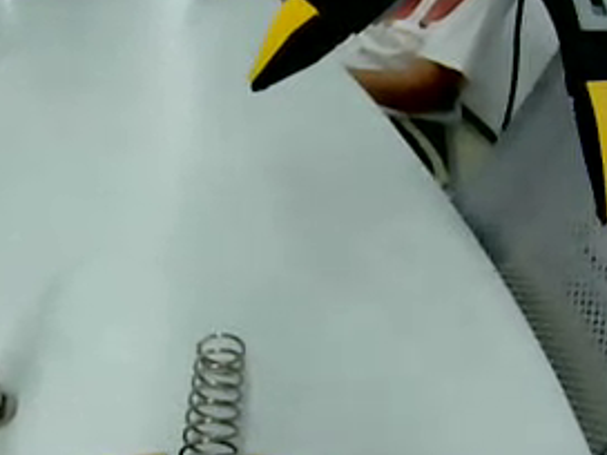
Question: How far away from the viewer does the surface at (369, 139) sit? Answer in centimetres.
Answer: approximately 31.5 cm

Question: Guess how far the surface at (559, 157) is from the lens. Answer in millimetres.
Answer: approximately 214 mm

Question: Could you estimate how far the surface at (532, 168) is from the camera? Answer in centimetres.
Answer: approximately 22.7 cm

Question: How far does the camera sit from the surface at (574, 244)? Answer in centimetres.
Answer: approximately 19.7 cm

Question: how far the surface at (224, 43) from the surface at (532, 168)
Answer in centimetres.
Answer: approximately 37.6 cm

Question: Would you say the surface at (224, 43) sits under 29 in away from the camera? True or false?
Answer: true

